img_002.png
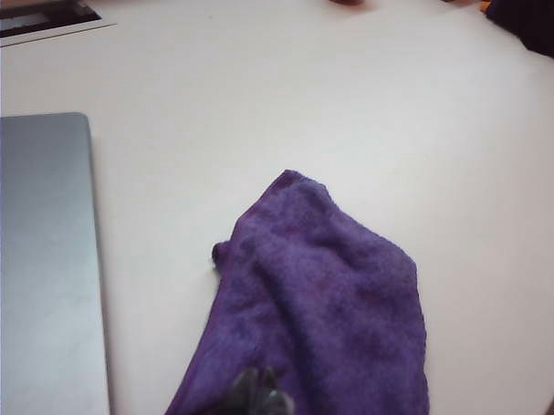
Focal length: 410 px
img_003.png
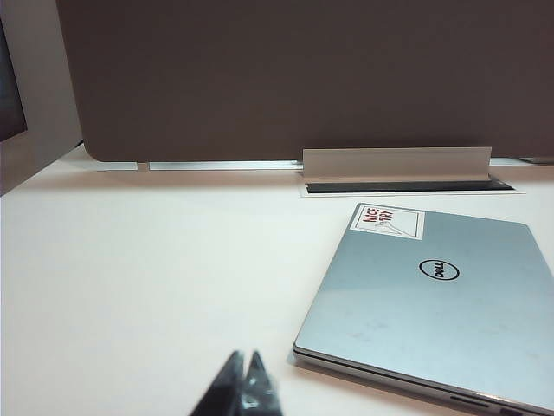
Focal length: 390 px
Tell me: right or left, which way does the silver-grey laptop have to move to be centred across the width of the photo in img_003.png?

left

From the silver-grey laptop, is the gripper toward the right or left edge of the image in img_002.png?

right

